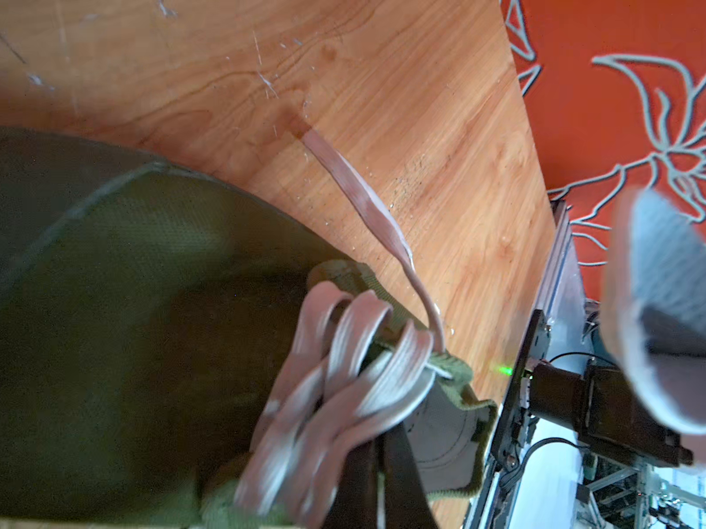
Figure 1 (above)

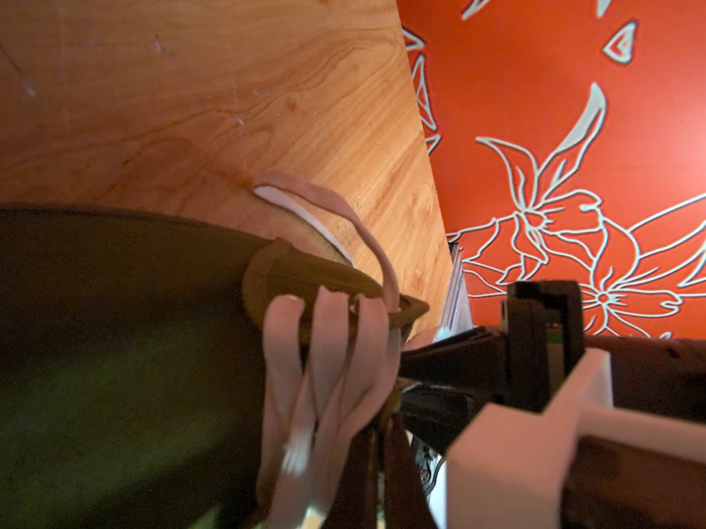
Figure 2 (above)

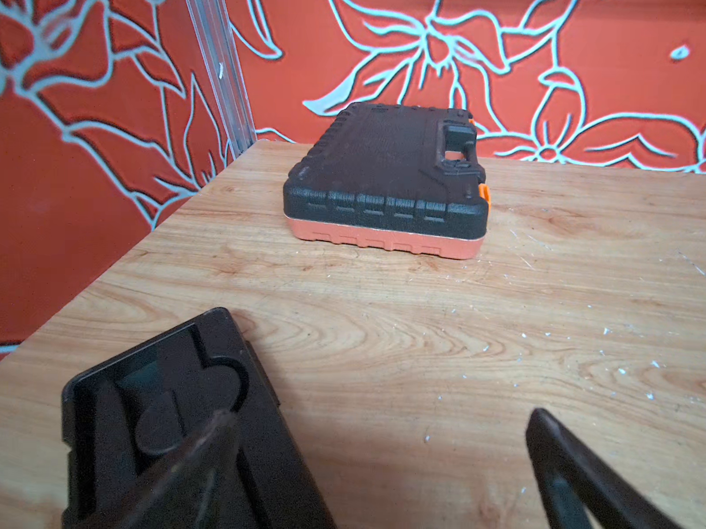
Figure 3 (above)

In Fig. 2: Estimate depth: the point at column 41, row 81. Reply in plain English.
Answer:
0.11 metres or so.
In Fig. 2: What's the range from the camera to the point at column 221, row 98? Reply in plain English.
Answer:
0.16 metres.
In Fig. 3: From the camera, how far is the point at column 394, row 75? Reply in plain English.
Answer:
About 0.43 metres.
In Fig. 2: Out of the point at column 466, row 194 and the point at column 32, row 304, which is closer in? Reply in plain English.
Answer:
The point at column 32, row 304 is closer.
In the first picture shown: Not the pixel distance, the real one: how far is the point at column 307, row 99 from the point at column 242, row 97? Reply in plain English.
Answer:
Roughly 0.04 metres in a straight line.
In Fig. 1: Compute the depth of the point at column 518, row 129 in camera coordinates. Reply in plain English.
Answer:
0.35 metres from the camera.
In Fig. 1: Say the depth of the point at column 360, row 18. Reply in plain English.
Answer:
Estimated at 0.19 metres.
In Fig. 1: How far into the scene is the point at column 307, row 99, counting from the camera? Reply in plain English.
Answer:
Close to 0.16 metres.
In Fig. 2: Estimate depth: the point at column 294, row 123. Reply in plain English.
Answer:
Roughly 0.21 metres.
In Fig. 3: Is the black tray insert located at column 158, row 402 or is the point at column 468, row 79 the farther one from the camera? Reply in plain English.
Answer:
The point at column 468, row 79 lies farther out.
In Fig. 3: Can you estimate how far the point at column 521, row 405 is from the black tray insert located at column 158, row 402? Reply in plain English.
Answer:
Around 0.21 metres, point to point.
